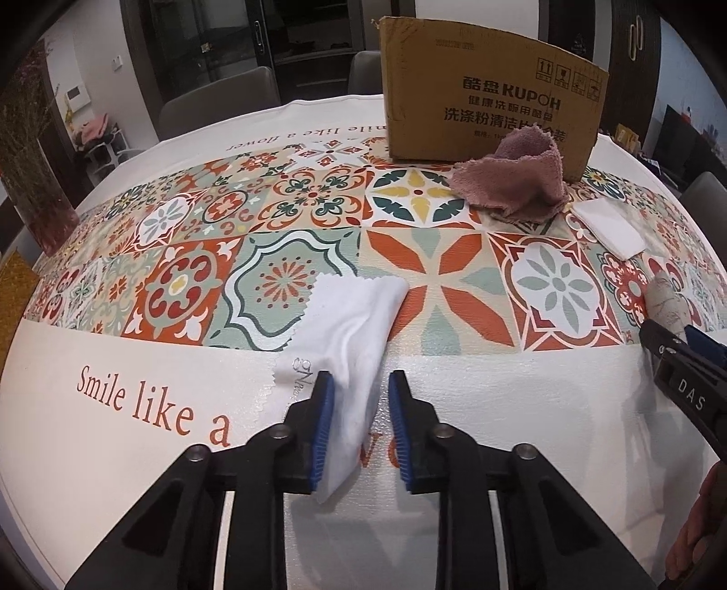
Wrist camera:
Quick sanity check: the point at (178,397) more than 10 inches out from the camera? No
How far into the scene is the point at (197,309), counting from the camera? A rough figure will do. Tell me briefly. The depth is 6 inches.
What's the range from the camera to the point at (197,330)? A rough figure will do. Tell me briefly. Maybe 6 inches.
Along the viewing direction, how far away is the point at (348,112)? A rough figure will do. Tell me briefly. I'd say 15 inches.
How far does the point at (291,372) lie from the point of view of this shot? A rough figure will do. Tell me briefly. About 5 inches from the camera.
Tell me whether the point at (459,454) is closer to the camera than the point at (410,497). Yes
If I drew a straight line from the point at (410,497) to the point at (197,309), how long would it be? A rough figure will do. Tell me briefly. Just about 6 inches.
